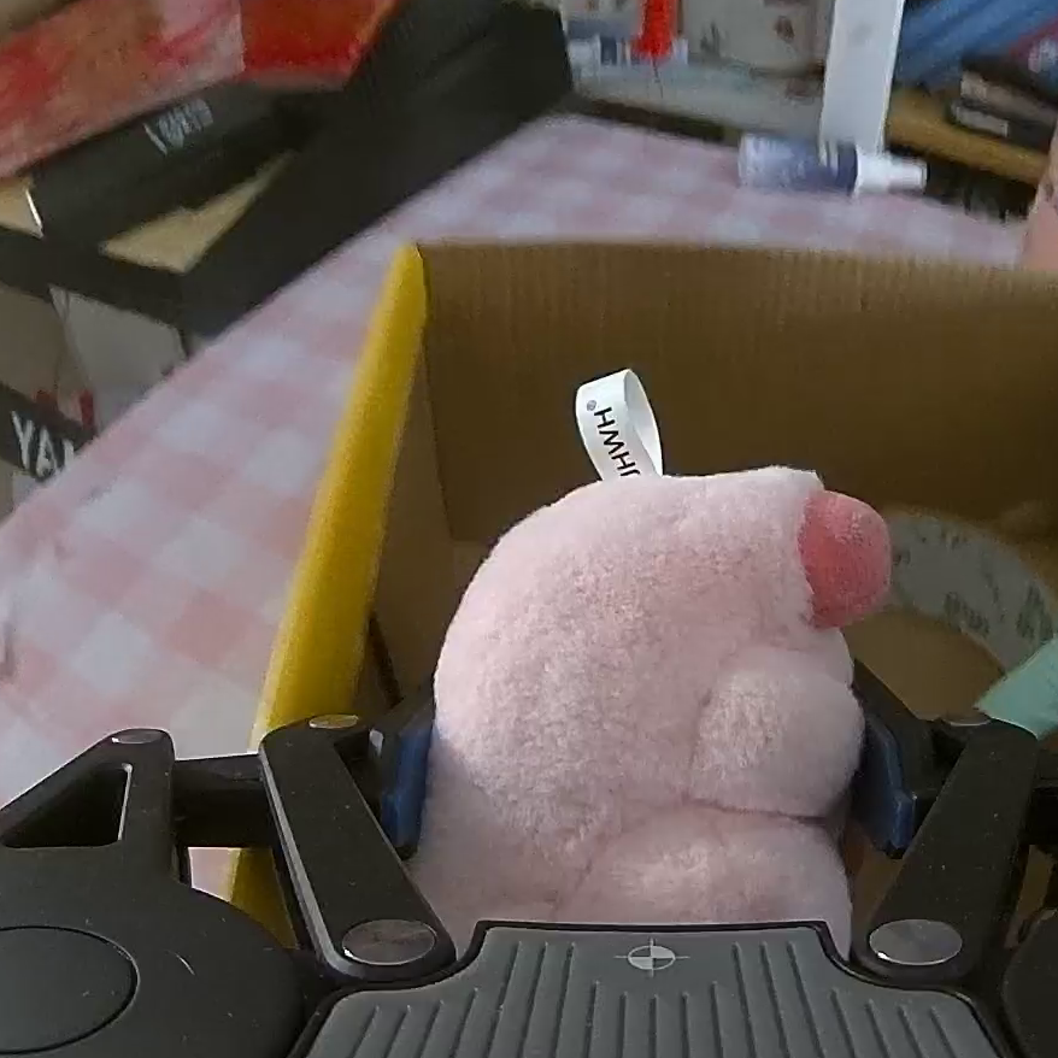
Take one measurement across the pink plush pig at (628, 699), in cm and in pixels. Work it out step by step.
Physical size ≈ 5.6 cm
Edge pixels: (434, 679), (863, 725)
Size in pixels = √((863 - 434)² + (725 - 679)²) = 431 px
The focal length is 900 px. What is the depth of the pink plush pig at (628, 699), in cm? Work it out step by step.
Depth = focal length · physical size / size in pixels = 900 · 5.6 / 431 = 11.7 cm
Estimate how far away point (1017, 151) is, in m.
0.520
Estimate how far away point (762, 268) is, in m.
0.238
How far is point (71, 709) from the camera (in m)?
0.238
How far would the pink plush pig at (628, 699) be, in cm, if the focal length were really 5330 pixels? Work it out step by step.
Depth = focal length · physical size / size in pixels = 5330 · 5.6 / 431 = 69.3 cm
